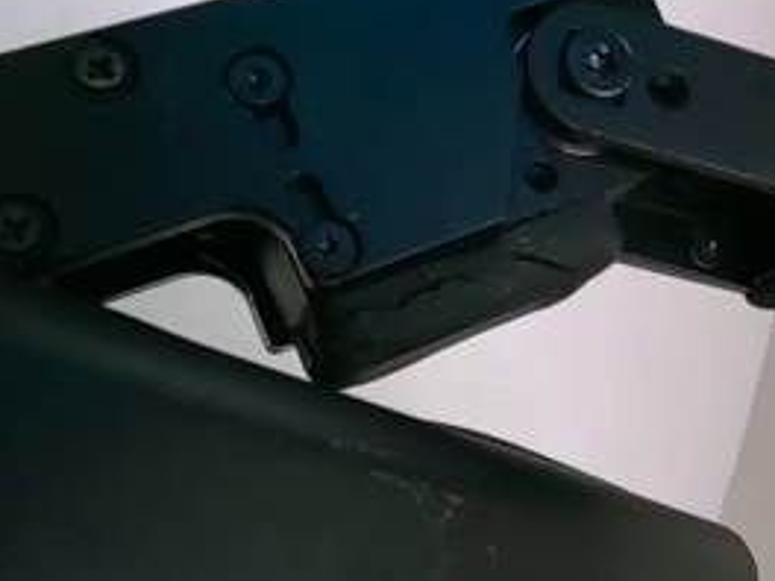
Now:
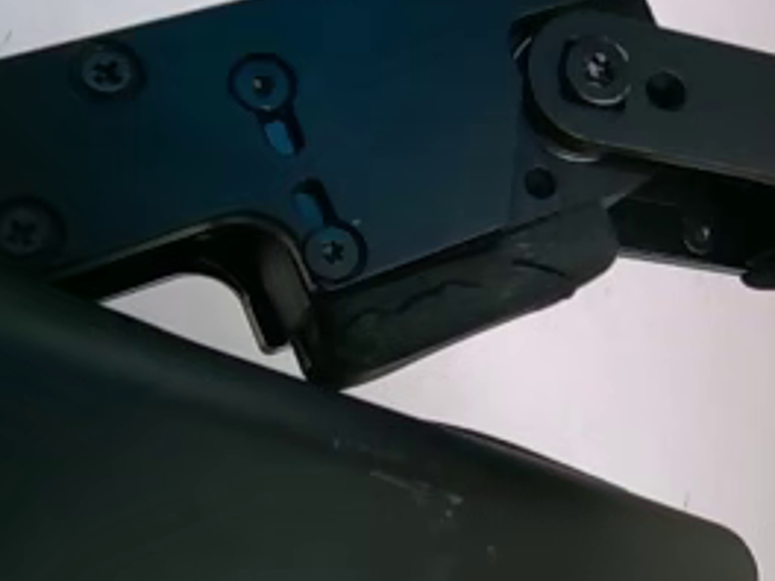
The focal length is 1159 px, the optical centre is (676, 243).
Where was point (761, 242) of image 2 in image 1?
on the gripper
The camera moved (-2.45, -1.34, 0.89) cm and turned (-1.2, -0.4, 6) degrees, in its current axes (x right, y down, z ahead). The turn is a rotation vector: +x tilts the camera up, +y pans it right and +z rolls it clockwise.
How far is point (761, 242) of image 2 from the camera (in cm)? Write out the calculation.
Same point in image 1: it moves with the camera, so can't triangulate
Estimated depth ≈ 10.9 cm
